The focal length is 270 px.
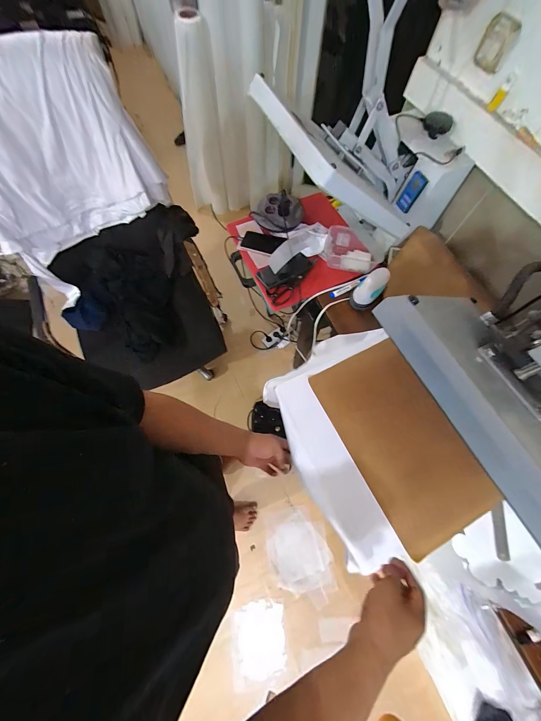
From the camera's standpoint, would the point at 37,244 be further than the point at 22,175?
Yes

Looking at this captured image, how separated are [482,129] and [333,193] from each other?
50.0 cm

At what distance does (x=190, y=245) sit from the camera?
1.08 metres

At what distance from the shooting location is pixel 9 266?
5.631 feet

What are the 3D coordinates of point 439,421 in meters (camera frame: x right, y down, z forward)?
(0.340, 0.122, 0.539)

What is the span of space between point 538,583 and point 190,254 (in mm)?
1344

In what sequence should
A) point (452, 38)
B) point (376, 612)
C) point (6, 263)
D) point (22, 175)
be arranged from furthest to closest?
point (6, 263), point (22, 175), point (452, 38), point (376, 612)

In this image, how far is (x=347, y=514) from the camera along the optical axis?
51.0cm

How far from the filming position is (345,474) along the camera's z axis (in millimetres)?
534

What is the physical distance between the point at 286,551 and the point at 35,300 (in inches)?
60.72

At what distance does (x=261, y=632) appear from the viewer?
111.8 centimetres

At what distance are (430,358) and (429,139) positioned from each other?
0.77 metres

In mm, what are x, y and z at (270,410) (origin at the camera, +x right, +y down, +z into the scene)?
(1, 243, 1313)

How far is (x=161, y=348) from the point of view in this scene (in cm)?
122.9

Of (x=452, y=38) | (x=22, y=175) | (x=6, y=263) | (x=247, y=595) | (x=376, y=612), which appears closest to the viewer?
(x=376, y=612)

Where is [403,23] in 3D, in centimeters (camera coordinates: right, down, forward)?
(32.2, -81.5, 64.7)

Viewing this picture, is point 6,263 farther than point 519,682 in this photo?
Yes

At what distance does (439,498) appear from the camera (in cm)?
53.0

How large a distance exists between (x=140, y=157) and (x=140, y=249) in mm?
341

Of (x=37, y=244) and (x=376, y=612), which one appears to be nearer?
(x=376, y=612)

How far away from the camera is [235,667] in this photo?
106.1 cm

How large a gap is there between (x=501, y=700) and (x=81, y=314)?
6.940 ft

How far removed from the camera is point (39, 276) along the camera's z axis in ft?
3.51
